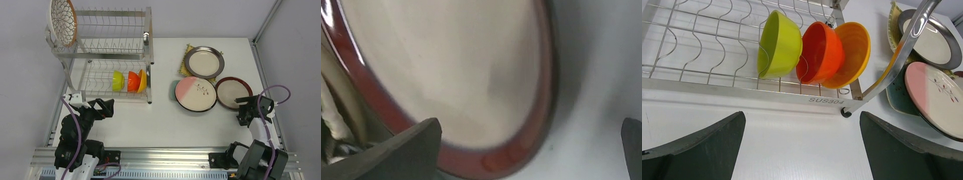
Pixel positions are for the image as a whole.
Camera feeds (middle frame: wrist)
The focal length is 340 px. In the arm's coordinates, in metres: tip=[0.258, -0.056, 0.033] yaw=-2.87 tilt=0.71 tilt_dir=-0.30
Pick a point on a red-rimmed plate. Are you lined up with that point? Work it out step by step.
Red-rimmed plate: at (426, 12)
Spot straight below the gripper: (549, 111)
Error right in the image: about -0.081 m
Error up in the image: about 0.033 m
Image right, in the arm's axes = (cos(yaw), sin(yaw)) = (cos(-2.87), sin(-2.87)) = (-0.963, -0.268)
Image up, in the arm's axes = (-sin(yaw), cos(yaw)) = (0.268, -0.963)
Move = error right * image right + error up * image up = -0.081 * (-0.963, -0.268) + 0.033 * (0.268, -0.963) = (0.087, -0.010) m
Goal = tip + move = (0.258, -0.056) + (0.087, -0.010) = (0.345, -0.066) m
Length of the move = sqrt(0.087^2 + (-0.010)^2) = 0.088 m
Lined up (within 0.02 m)? 0.088 >= 0.02, so no
